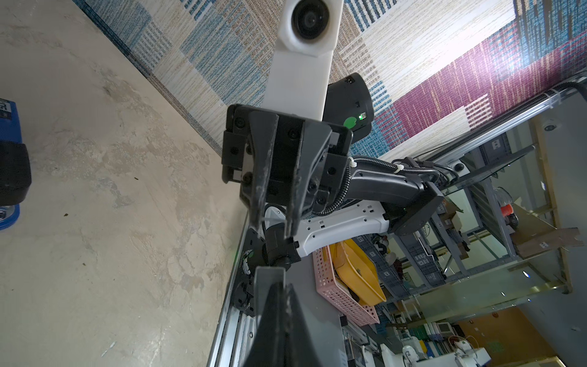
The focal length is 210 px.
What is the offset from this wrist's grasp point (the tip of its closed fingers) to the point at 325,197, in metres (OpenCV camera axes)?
(0.038, -0.035, 0.079)

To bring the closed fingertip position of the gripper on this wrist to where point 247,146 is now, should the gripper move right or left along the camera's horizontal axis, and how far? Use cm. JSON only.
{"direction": "left", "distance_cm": 2.4}

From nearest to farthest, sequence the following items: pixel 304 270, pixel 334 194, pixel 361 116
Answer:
pixel 334 194
pixel 361 116
pixel 304 270

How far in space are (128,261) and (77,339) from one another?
94 mm

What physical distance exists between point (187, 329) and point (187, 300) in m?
0.040

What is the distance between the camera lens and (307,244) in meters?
0.418

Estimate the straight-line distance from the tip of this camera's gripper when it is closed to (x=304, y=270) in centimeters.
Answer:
67.5

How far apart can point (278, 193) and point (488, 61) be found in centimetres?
72.7

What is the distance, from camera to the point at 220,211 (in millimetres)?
526

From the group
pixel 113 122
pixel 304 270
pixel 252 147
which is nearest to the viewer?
pixel 252 147

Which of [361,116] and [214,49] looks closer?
[361,116]

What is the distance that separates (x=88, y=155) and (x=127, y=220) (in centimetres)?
11.8

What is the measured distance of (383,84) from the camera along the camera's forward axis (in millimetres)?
583

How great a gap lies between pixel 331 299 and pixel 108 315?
65.7 centimetres

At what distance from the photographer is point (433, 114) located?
620 mm

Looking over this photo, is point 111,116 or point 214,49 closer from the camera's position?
point 111,116

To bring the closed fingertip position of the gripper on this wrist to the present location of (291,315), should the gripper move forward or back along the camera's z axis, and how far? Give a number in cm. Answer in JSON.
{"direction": "back", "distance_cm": 2.2}

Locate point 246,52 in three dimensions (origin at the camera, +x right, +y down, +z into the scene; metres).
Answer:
(-0.095, -0.319, 0.560)

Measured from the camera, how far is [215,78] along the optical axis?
1.952 feet

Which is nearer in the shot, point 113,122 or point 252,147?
point 252,147

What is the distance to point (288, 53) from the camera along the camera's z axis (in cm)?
13.7

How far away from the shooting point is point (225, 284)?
0.428m

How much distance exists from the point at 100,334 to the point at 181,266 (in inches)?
5.24

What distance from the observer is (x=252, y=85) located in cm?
60.0

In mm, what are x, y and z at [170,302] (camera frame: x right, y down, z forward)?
(-177, 187, 328)

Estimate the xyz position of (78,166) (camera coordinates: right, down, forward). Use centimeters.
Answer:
(-31.3, -1.6, 31.6)

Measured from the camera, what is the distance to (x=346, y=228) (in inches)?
16.31
